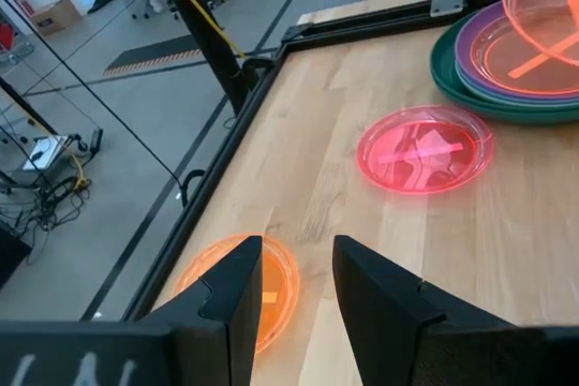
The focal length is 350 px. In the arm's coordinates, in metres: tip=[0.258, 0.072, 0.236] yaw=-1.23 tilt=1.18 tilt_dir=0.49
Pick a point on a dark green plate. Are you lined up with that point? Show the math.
Dark green plate: at (517, 114)
Spot straight below the gripper: below the picture
Gap right in the picture: about 0.221 m
Gap up in the picture: about 0.283 m
Picture right, in the arm's axes = (cos(yaw), sin(yaw)) = (cos(-1.23), sin(-1.23)) = (0.334, -0.942)
Picture up, in the arm's axes = (-sin(yaw), cos(yaw)) = (0.942, 0.334)
Move = gap right * picture right + gap up * picture up = 0.221 * (0.334, -0.942) + 0.283 * (0.942, 0.334) = (0.340, -0.114) m
Target = tip + move = (0.258, 0.072) + (0.340, -0.114) = (0.598, -0.042) m
Distance to move = sqrt(0.340^2 + (-0.114)^2) = 0.359 m
Lined up (within 0.02 m)? 0.359 >= 0.02, so no
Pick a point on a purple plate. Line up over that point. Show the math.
Purple plate: at (558, 82)
Spot straight below the gripper: below the picture
Gap right in the picture: about 0.268 m
Gap up in the picture: about 0.301 m
Picture right, in the arm's axes = (cos(yaw), sin(yaw)) = (cos(-1.23), sin(-1.23)) = (0.334, -0.942)
Picture up, in the arm's axes = (-sin(yaw), cos(yaw)) = (0.942, 0.334)
Move = gap right * picture right + gap up * picture up = 0.268 * (0.334, -0.942) + 0.301 * (0.942, 0.334) = (0.373, -0.152) m
Target = tip + move = (0.258, 0.072) + (0.373, -0.152) = (0.631, -0.080) m
Distance to move = sqrt(0.373^2 + (-0.152)^2) = 0.403 m
Lined up before the move (within 0.02 m)? 0.403 >= 0.02, so no
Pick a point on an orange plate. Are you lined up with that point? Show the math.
Orange plate: at (279, 268)
Spot straight below the gripper: below the picture
Gap right in the picture: about -0.081 m
Gap up in the picture: about 0.170 m
Picture right, in the arm's axes = (cos(yaw), sin(yaw)) = (cos(-1.23), sin(-1.23)) = (0.334, -0.942)
Picture up, in the arm's axes = (-sin(yaw), cos(yaw)) = (0.942, 0.334)
Move = gap right * picture right + gap up * picture up = -0.081 * (0.334, -0.942) + 0.170 * (0.942, 0.334) = (0.133, 0.133) m
Target = tip + move = (0.258, 0.072) + (0.133, 0.133) = (0.391, 0.205) m
Distance to move = sqrt(0.133^2 + 0.133^2) = 0.188 m
Lined up (within 0.02 m)? 0.188 >= 0.02, so no
